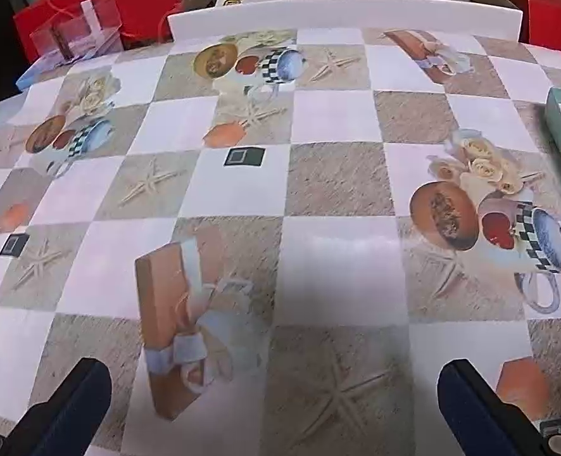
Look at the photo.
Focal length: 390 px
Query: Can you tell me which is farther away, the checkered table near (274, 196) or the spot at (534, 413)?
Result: The checkered table near (274, 196)
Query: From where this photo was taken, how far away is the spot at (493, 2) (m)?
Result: 0.397 meters
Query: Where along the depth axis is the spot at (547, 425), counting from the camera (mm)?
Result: 124 millimeters
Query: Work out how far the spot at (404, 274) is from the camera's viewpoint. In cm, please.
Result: 18.3 centimeters
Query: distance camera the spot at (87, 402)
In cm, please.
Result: 8.7 centimeters
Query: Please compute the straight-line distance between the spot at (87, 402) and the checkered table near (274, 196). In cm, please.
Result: 16.1 centimeters
